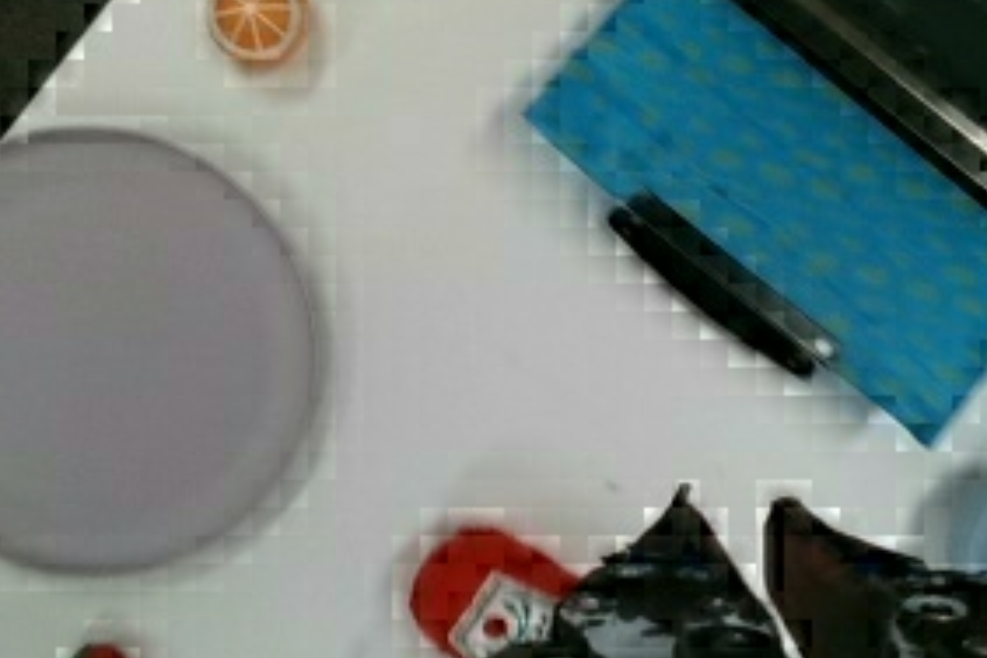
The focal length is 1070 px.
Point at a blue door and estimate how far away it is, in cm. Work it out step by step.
Pixel: (806, 239)
Opposite edges: (739, 263), (863, 112)
Size in pixels = √((863 - 739)² + (263 - 112)²) = 195 px
Actual size ≈ 10.1 cm
Distance = focal length × actual size / size in pixels = 1070 × 10.1 / 195 = 55.4 cm
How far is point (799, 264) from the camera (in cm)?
55.5
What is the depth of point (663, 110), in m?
0.556
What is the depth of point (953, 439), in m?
0.564
